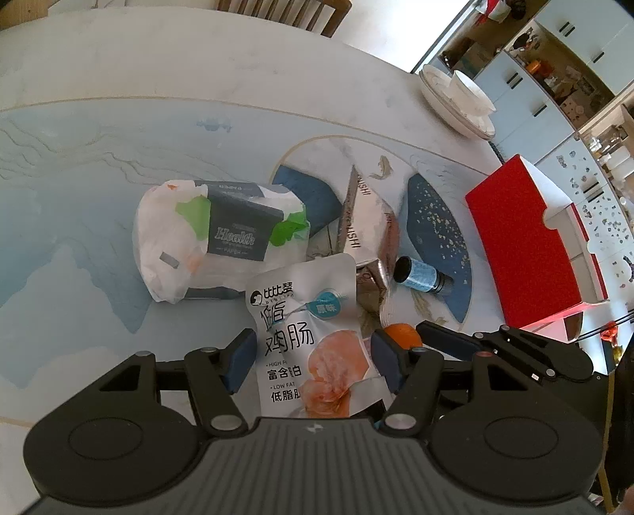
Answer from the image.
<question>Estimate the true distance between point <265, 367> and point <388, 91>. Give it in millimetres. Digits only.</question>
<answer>488</answer>
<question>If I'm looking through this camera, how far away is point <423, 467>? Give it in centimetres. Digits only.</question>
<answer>4.4</answer>
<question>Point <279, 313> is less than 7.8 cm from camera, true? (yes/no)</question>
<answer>No.</answer>
